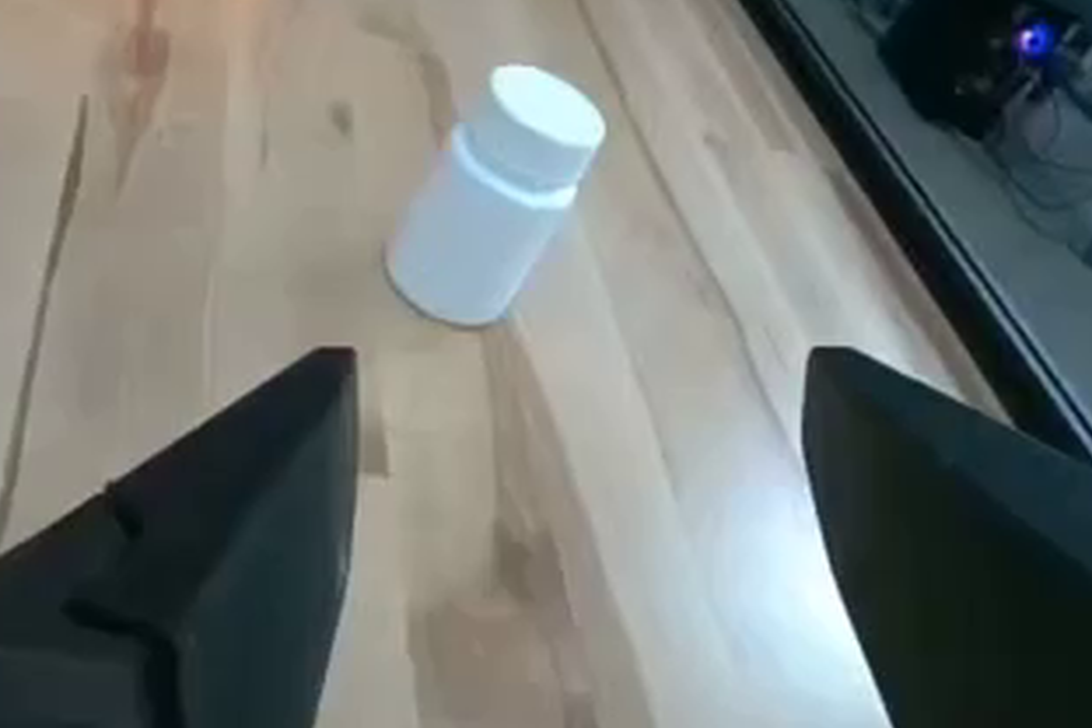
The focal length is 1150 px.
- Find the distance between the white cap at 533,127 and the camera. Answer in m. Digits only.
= 0.300
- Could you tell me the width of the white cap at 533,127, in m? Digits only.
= 0.033
